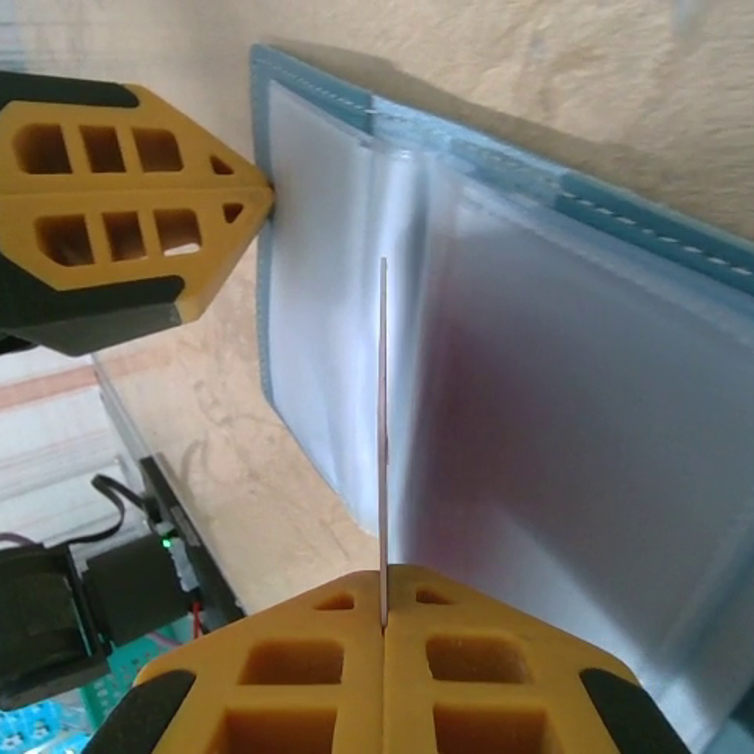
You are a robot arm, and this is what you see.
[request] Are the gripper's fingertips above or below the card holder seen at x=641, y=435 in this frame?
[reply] below
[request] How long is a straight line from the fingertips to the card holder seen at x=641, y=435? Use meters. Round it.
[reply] 0.04
